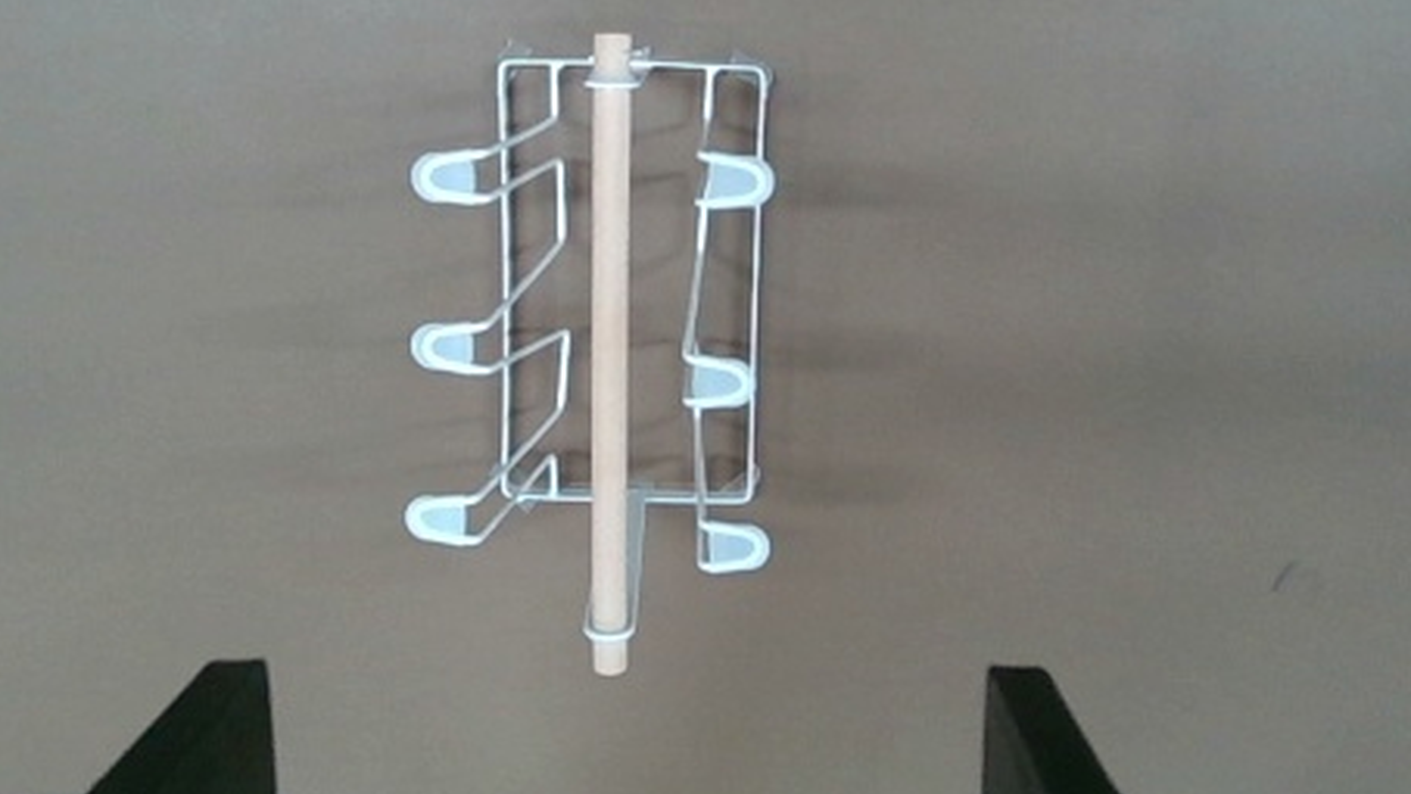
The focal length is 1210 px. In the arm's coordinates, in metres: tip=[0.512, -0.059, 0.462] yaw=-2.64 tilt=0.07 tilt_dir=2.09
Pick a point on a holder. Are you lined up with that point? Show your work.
Holder: pixel (602, 316)
Spot straight below the gripper: (683, 262)
Error right in the image ≈ -0.027 m
Error up in the image ≈ 0.005 m, after correcting for the viewing angle (in raw pixels, the point is below the landing spot)
Image right, in the arm's axes = (cos(yaw), sin(yaw)) = (cos(-2.64), sin(-2.64)) = (-0.877, -0.481)
Image up, in the arm's axes = (-sin(yaw), cos(yaw)) = (0.481, -0.877)
Move = error right × image right + error up × image up = -0.027 × (-0.877, -0.481) + 0.005 × (0.481, -0.877) = (0.026, 0.009) m
Target = tip + move = (0.512, -0.059) + (0.026, 0.009) = (0.538, -0.050) m
Length of the move = √(0.026² + 0.009²) = 0.028 m
Lined up (within 0.02 m)? 0.028 ≥ 0.02, so no
